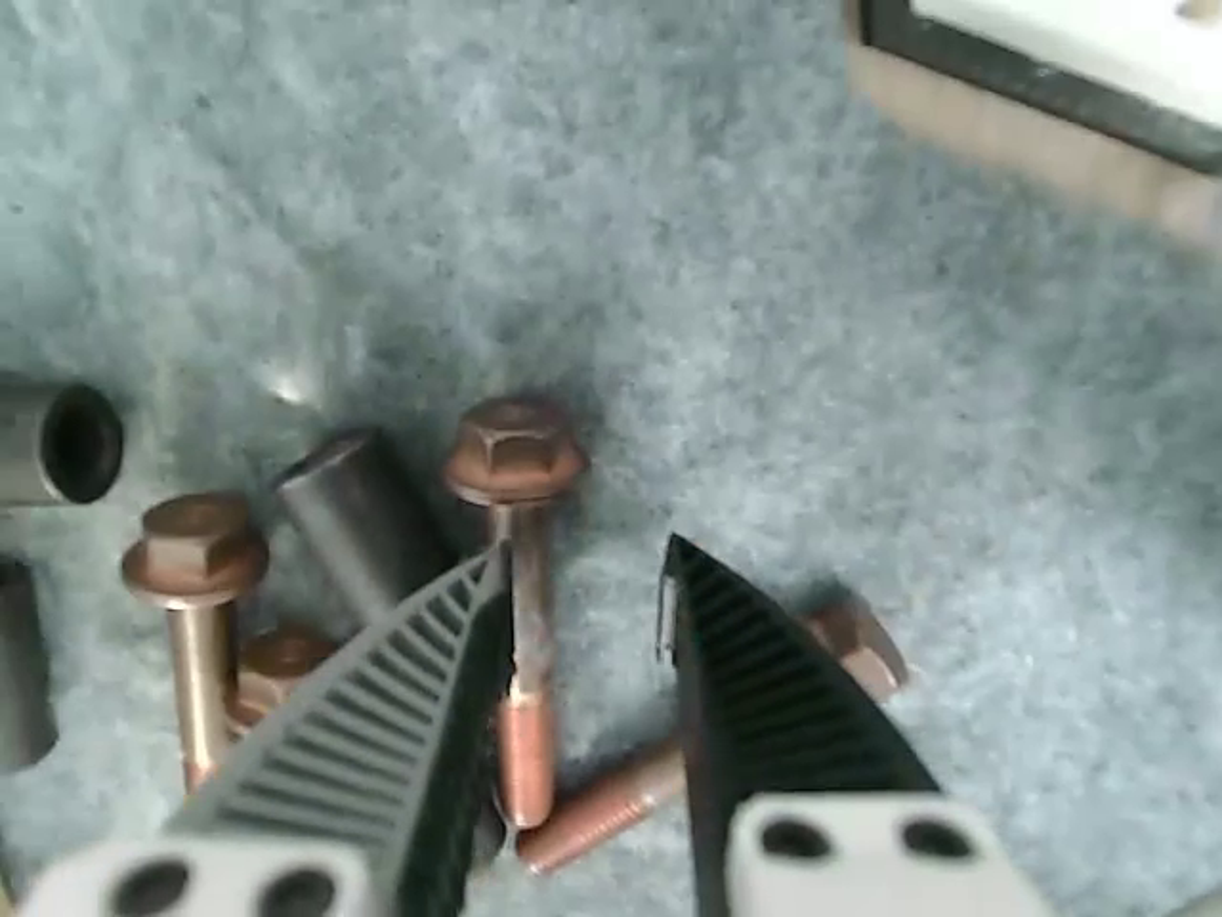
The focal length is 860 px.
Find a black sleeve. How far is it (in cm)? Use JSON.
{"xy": [359, 518], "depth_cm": 12.0}
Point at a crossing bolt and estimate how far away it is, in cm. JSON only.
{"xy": [621, 799], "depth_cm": 14.4}
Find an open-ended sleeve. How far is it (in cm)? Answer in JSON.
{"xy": [58, 446], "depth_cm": 12.3}
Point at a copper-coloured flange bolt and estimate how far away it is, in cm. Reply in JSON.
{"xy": [518, 461], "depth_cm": 11.7}
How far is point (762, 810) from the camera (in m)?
0.075
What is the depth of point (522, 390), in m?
0.126
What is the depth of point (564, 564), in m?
0.135
